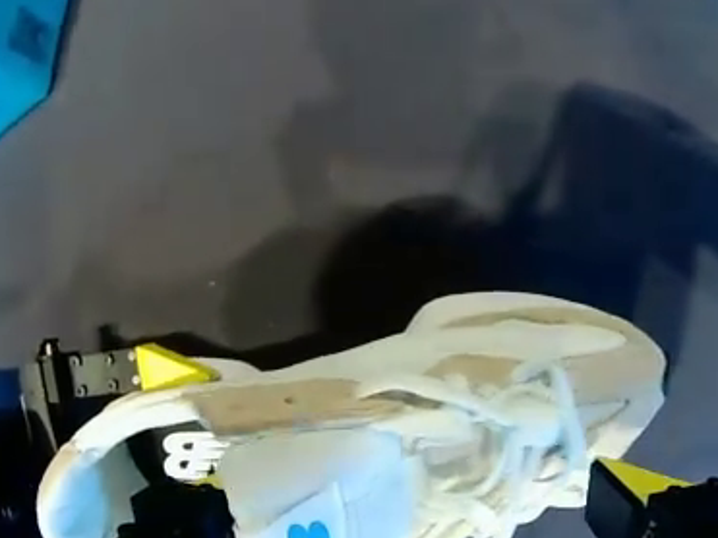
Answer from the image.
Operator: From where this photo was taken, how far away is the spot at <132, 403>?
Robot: About 138 mm from the camera.
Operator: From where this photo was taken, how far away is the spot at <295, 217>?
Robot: About 210 mm from the camera.
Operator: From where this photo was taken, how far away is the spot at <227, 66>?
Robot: About 214 mm from the camera.
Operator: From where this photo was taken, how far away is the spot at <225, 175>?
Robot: About 213 mm from the camera.
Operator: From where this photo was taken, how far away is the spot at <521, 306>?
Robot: About 170 mm from the camera.
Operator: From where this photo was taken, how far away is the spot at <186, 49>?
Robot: About 216 mm from the camera.
